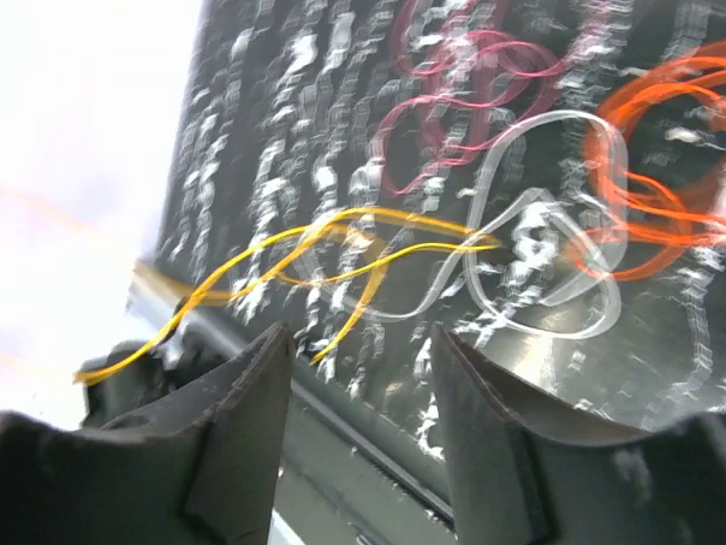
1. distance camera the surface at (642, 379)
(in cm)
26.5 centimeters
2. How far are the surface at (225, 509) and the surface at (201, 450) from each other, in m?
0.018 meters
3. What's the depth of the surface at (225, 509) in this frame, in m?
0.076 meters
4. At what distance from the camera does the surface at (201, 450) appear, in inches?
2.6 inches
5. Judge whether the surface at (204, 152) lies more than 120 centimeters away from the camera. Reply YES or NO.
NO
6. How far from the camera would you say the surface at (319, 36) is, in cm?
46.5 centimeters
